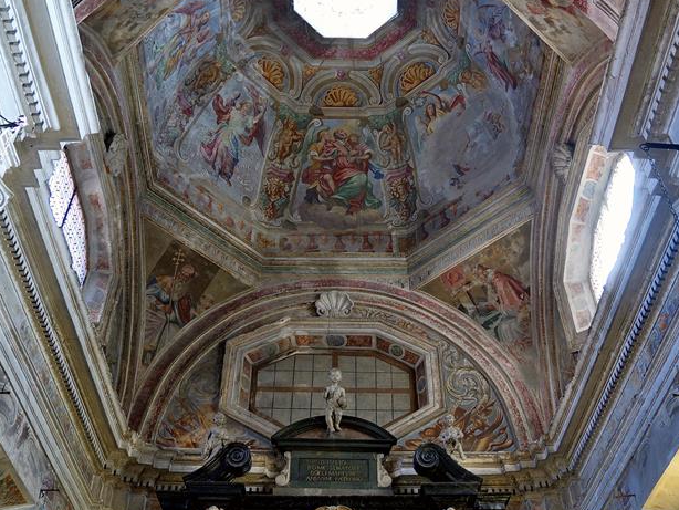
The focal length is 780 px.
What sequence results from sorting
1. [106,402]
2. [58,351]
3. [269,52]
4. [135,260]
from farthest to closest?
1. [269,52]
2. [135,260]
3. [106,402]
4. [58,351]

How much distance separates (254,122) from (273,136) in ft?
1.54

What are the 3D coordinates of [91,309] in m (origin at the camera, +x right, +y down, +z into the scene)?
(-3.46, 0.75, 10.95)

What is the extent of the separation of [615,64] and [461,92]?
7520mm

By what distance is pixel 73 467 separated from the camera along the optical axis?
378 inches

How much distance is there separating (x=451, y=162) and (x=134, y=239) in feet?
18.8

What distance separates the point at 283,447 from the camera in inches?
429

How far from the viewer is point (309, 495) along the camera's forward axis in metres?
10.1

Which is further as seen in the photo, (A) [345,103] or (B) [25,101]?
(A) [345,103]

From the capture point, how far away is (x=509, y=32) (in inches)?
484

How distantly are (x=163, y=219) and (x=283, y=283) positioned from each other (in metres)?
2.37

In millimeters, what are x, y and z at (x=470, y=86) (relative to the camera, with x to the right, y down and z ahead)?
(2330, -2993, 13750)

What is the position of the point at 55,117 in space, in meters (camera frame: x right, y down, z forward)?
(-2.41, -1.17, 6.59)

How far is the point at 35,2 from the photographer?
594 cm

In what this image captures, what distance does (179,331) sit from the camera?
1285 centimetres

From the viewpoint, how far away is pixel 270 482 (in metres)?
10.5

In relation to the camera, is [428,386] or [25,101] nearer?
[25,101]

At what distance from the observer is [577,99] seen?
1069 centimetres

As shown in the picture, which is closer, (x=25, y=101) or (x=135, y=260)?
(x=25, y=101)

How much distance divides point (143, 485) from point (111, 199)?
4.05 meters

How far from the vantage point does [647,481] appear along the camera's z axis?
26.7 ft

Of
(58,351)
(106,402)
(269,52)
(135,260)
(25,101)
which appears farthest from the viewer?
(269,52)

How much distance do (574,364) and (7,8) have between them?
8.44 meters
